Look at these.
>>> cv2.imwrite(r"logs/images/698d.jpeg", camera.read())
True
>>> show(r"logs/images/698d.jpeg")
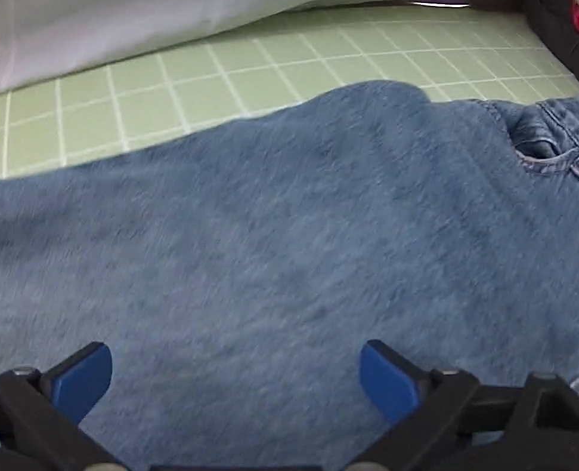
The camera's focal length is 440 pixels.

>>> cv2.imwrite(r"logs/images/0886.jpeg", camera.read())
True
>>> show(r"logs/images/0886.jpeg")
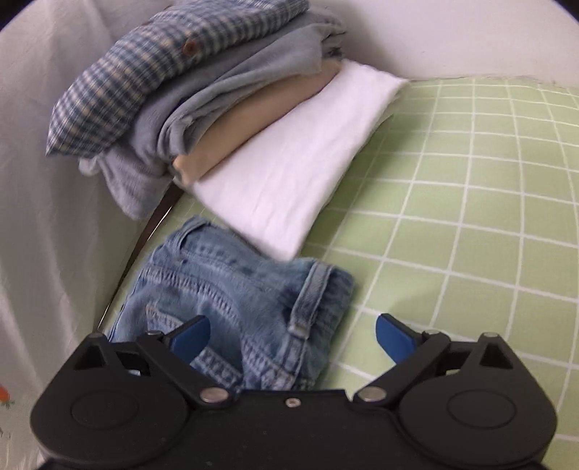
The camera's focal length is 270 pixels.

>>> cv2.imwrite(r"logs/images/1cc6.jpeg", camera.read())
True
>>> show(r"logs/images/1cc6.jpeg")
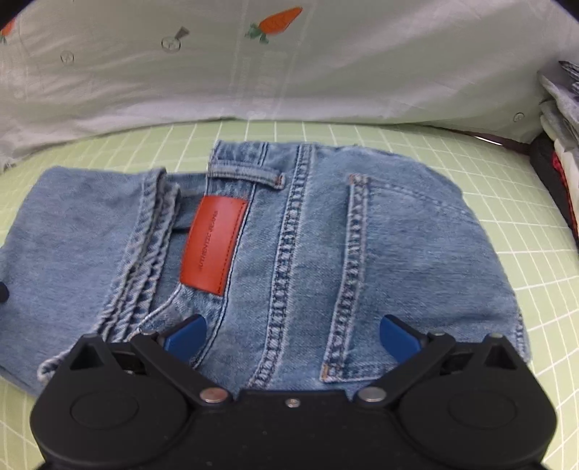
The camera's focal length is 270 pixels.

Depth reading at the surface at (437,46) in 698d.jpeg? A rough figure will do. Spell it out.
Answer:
Thirty-five centimetres
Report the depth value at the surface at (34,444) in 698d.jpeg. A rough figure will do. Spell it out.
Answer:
Six centimetres
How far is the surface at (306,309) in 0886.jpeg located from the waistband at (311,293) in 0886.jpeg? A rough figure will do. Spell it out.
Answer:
One centimetre
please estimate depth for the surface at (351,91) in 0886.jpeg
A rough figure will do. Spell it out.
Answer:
Twenty-one centimetres
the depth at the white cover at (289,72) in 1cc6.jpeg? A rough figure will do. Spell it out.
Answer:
Thirty centimetres
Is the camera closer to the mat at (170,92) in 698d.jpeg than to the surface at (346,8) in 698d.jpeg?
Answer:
Yep
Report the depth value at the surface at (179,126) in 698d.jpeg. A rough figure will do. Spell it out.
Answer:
Twenty-five centimetres
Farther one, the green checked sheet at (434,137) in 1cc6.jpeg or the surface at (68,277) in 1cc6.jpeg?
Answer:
The green checked sheet at (434,137) in 1cc6.jpeg
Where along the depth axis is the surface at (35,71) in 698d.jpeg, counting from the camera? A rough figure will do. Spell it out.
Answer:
Twenty-six centimetres
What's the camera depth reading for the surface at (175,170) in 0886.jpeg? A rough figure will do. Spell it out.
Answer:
Twenty-two centimetres
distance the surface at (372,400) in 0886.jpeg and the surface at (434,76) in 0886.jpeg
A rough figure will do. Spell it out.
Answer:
Thirty-seven centimetres
